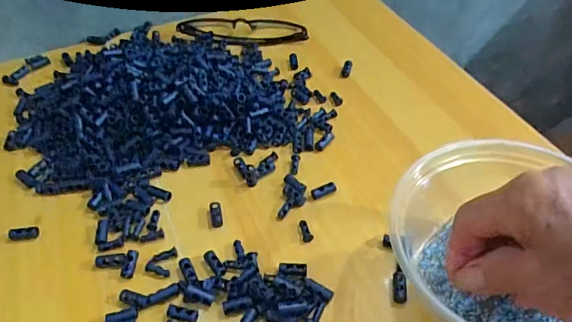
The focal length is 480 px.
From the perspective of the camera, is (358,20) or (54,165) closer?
(54,165)

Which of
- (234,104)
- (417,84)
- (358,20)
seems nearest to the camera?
(234,104)

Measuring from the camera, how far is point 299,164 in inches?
14.67

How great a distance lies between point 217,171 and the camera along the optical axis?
0.373 metres

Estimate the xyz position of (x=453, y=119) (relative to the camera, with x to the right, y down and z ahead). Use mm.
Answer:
(143, -36, 408)

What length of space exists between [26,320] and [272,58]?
0.304 m

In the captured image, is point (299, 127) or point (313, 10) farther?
point (313, 10)

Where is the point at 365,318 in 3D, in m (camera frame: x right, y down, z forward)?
(0.047, 0.095, 0.286)

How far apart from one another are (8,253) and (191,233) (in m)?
0.124

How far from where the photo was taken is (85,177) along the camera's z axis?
14.26 inches

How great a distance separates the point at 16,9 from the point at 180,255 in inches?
14.21

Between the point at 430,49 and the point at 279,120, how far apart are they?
0.188 metres

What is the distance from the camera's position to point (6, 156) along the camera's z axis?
1.270 ft

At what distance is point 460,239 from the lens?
10.56 inches

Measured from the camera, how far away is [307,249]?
1.055 ft

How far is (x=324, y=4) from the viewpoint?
1.755 ft

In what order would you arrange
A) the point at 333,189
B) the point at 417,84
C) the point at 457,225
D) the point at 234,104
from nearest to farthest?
the point at 457,225 < the point at 333,189 < the point at 234,104 < the point at 417,84

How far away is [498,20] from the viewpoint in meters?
0.747

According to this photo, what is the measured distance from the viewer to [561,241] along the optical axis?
0.205 meters

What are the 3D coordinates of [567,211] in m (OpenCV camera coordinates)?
(0.122, 0.022, 0.207)

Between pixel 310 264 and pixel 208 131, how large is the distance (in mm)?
142

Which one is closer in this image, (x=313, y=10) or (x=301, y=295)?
(x=301, y=295)

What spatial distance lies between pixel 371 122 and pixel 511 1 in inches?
18.79
